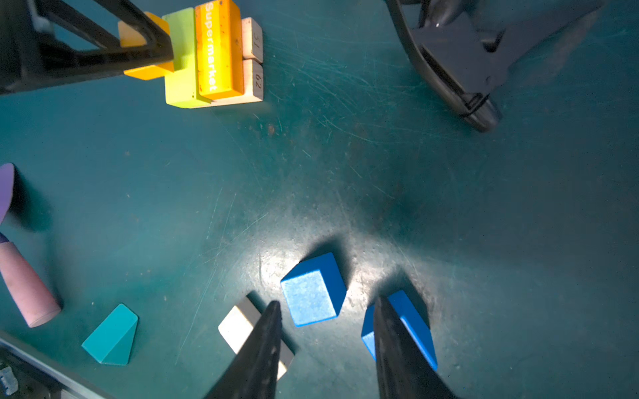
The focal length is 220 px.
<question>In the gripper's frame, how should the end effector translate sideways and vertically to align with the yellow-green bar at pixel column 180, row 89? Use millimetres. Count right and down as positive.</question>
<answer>(-100, -71)</answer>
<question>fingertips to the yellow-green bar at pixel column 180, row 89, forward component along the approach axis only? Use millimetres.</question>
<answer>114</answer>
